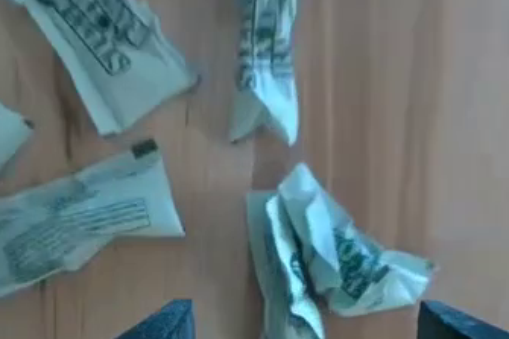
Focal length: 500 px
> Report fingertip-to-crumpled sachet at pixel x=290, y=294 range.
A. 2.1 centimeters B. 1.0 centimeters
A. 2.1 centimeters
